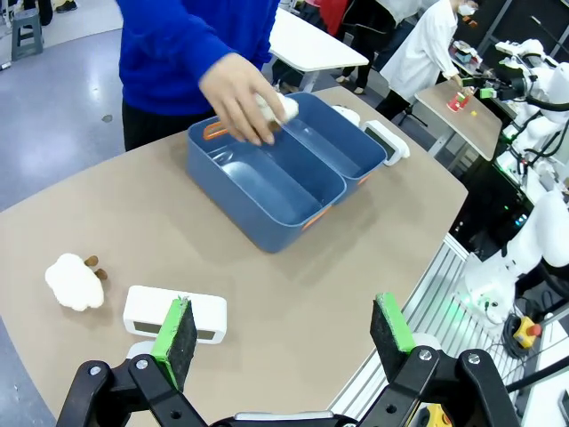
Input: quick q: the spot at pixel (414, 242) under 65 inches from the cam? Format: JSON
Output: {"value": true}
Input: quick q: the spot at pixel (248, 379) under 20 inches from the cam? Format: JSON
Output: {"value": true}
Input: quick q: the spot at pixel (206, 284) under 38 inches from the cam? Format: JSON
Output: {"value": true}
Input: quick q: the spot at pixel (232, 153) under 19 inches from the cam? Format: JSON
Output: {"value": false}
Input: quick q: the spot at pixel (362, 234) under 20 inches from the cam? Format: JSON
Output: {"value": false}
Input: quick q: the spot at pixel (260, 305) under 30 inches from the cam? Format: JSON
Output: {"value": true}
